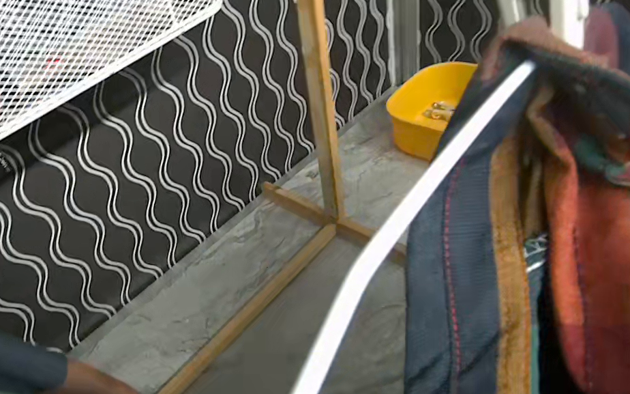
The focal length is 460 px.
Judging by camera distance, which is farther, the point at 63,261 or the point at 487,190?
the point at 63,261

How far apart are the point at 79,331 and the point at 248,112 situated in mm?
366

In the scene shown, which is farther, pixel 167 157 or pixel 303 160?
pixel 303 160

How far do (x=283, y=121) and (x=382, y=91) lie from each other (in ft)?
0.804

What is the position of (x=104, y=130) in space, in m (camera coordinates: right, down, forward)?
(-0.244, -0.072, 0.496)

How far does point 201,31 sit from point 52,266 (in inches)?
12.85

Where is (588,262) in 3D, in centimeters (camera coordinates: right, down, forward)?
(8.5, 2.0, 16.5)

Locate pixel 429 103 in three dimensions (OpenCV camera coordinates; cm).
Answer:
(16.9, -13.6, 76.8)

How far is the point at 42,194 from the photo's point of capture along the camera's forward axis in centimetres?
45.7

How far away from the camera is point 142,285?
23.23 inches

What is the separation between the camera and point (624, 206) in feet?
0.543

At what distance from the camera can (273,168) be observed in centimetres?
73.8

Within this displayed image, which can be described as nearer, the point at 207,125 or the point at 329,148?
the point at 329,148

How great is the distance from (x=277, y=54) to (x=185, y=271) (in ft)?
1.058

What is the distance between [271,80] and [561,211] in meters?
0.565

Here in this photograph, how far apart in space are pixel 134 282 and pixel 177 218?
0.099 meters

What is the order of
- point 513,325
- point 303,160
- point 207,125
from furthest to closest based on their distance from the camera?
point 303,160 → point 207,125 → point 513,325

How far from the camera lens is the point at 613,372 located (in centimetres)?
16.2

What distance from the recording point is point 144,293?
57.6 centimetres

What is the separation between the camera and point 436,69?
0.765 m

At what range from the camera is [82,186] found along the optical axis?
48.9cm

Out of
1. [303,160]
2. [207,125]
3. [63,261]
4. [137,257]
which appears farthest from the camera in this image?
[303,160]

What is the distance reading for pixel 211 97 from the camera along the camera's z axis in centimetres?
60.7
